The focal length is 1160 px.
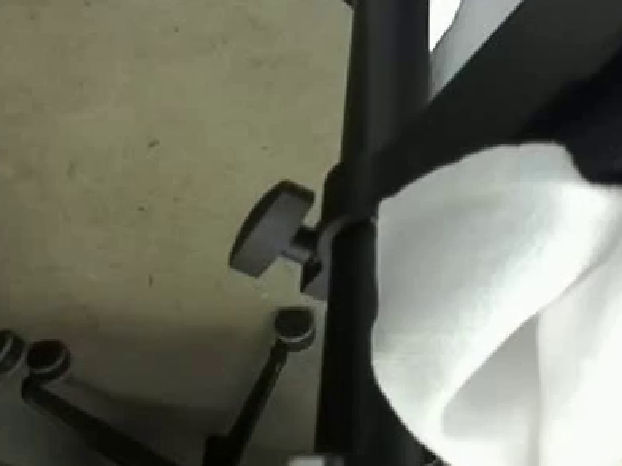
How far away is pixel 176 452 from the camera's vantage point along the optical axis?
2190 millimetres

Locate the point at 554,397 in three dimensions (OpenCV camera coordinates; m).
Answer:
(0.053, 0.036, 0.250)

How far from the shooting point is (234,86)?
1558mm

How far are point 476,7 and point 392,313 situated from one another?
157 millimetres

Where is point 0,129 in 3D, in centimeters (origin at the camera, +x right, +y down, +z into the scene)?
(-41.4, -13.5, 165.0)

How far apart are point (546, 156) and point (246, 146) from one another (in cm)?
139.3

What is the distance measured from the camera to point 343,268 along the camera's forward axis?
13.03 inches

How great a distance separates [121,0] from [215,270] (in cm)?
48.1

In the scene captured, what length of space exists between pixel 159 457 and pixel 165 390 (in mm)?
121

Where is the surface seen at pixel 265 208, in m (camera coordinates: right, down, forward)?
(-0.013, -0.007, 0.357)

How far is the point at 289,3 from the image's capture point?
4.800 ft

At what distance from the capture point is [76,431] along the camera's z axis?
1.96 meters

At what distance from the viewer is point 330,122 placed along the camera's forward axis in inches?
62.25

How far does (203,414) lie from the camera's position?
2.10m

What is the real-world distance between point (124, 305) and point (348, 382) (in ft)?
5.35

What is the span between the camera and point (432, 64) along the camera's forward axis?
396 millimetres

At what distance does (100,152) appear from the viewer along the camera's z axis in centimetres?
166.9
